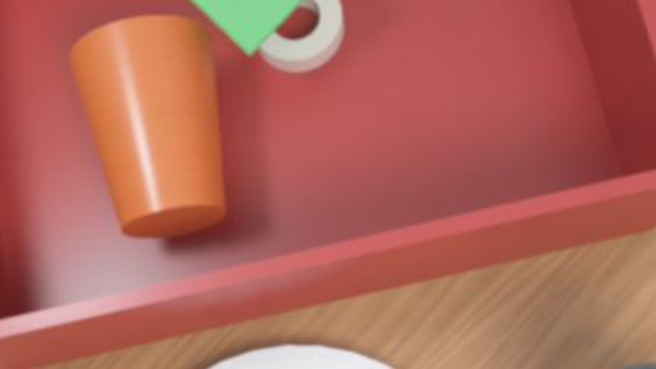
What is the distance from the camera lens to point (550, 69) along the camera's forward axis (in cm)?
62.9

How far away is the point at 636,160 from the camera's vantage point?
572mm

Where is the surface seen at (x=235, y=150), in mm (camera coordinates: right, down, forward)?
(-58, -21, 631)

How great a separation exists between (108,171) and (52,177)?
8.7cm

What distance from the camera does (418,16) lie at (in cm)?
64.5

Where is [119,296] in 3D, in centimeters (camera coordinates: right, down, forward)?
(-10.4, 5.6, 49.2)

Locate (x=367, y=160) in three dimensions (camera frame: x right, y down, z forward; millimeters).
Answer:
(24, -15, 622)

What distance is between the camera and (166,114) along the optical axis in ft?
1.83

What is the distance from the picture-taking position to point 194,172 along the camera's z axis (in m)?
0.56

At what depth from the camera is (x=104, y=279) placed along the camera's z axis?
2.019 feet

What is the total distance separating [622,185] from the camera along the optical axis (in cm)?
48.7

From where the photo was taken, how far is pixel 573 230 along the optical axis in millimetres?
548

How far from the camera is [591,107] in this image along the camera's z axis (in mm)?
620
